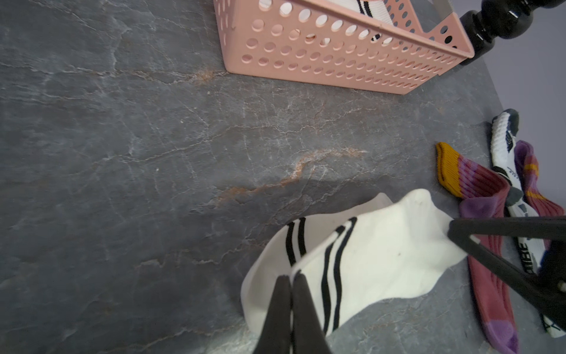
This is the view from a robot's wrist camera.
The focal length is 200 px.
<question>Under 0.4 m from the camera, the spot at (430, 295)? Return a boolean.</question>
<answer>true</answer>
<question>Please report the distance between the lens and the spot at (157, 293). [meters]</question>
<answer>Estimated at 0.121 m.</answer>
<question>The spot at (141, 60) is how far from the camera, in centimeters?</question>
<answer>Looks like 15.4 cm.</answer>
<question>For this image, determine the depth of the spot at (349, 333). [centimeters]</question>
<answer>16.6 cm or so.</answer>
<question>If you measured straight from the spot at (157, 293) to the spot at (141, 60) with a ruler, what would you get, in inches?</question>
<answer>Straight line: 6.2 in.</answer>
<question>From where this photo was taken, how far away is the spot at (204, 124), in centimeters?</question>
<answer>Somewhere near 16.2 cm.</answer>
